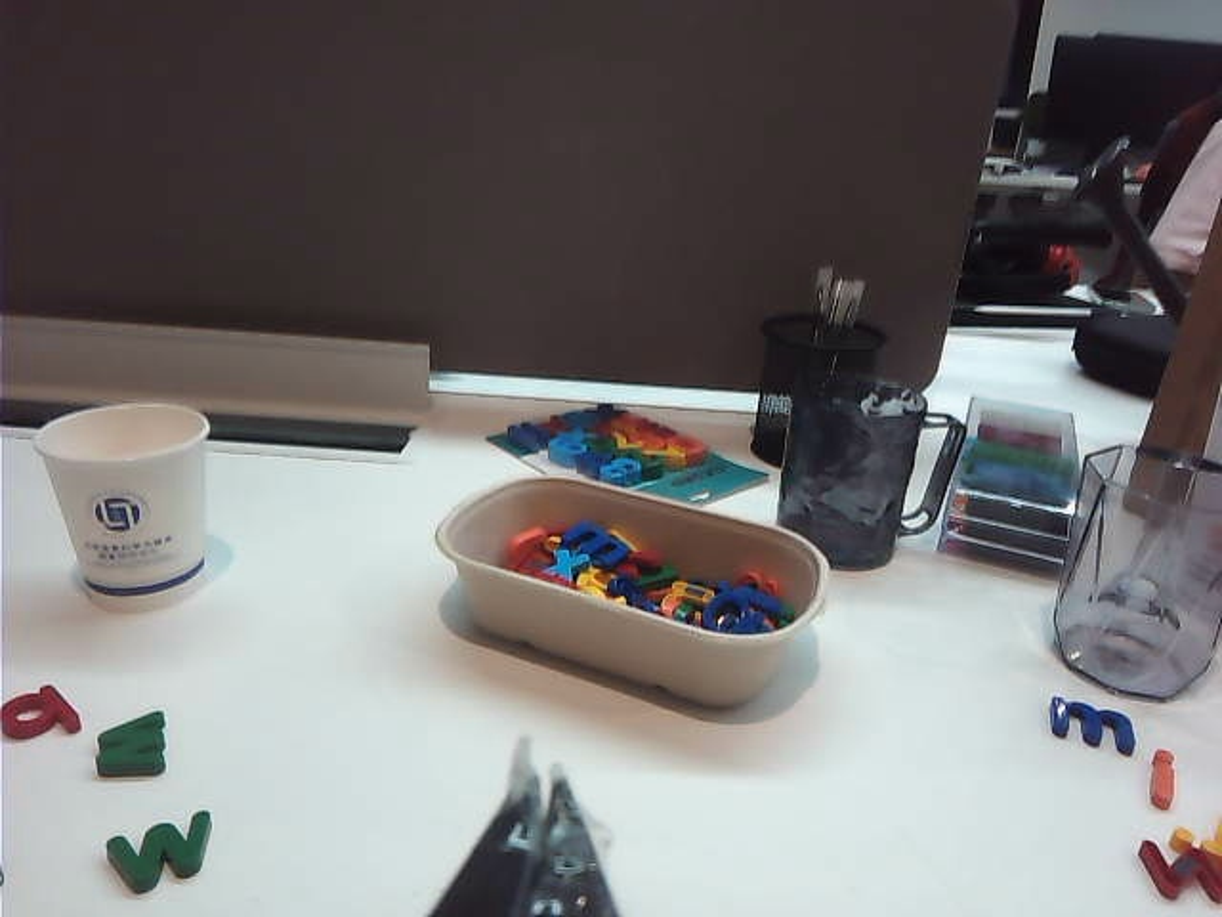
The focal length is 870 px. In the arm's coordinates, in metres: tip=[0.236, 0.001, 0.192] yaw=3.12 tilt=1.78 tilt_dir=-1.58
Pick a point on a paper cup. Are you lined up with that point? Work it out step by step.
Paper cup: pixel (125, 463)
Spot straight below the gripper: below the image
Offset right in the image: about -0.216 m
Offset up in the image: about 0.285 m
Image right, in the arm's axes = (cos(yaw), sin(yaw)) = (cos(3.12), sin(3.12)) = (-1.000, 0.022)
Image up, in the arm's axes = (-sin(yaw), cos(yaw)) = (-0.022, -1.000)
Move = offset right * image right + offset up * image up = -0.216 * (-1.000, 0.022) + 0.285 * (-0.022, -1.000) = (0.210, -0.290) m
Target = tip + move = (0.236, 0.001) + (0.210, -0.290) = (0.446, -0.289) m
Length of the move = sqrt(0.210^2 + (-0.290)^2) = 0.358 m
Lined up (within 0.02 m)? 0.358 >= 0.02, so no
